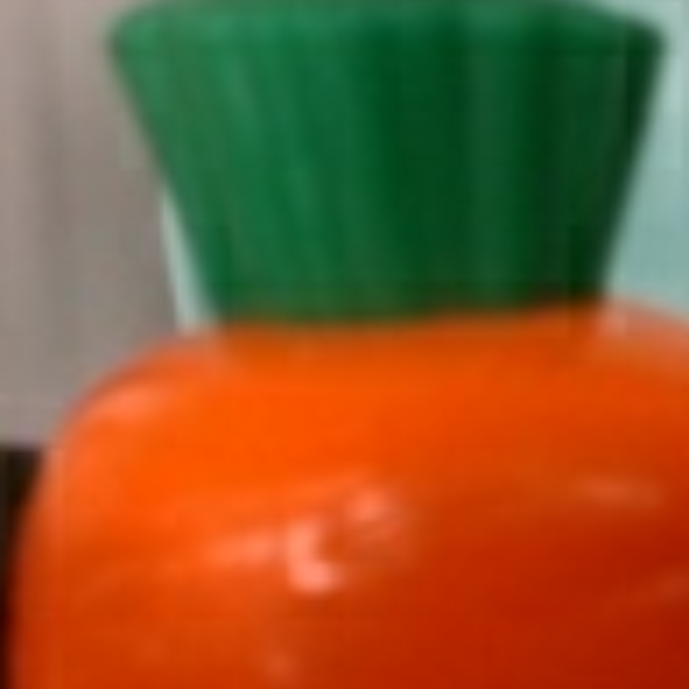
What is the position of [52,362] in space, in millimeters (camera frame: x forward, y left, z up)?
(174, 46, -3)

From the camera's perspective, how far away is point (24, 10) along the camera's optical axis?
169 mm

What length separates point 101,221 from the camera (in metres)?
0.169

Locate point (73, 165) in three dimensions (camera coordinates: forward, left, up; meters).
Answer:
(0.169, 0.041, 0.027)

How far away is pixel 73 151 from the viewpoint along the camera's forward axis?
0.169m

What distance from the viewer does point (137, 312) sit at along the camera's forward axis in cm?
17.1

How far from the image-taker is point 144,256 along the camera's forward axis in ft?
0.556

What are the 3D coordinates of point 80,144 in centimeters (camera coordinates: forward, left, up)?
(16.9, 4.0, 3.1)

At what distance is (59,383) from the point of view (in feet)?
0.574

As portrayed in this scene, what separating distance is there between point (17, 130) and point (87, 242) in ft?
0.066

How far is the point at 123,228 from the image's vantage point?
0.169 m

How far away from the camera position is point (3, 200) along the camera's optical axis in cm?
16.9

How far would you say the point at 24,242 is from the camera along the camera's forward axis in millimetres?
169
